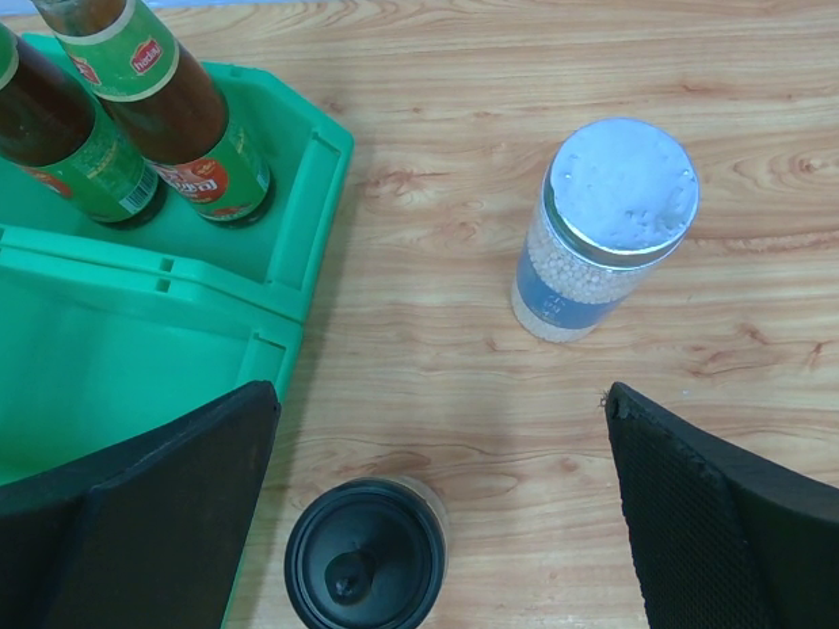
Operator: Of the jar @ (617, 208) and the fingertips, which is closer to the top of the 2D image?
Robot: The jar @ (617, 208)
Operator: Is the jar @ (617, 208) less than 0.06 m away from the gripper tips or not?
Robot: No
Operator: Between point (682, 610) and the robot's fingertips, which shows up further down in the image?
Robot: Point (682, 610)
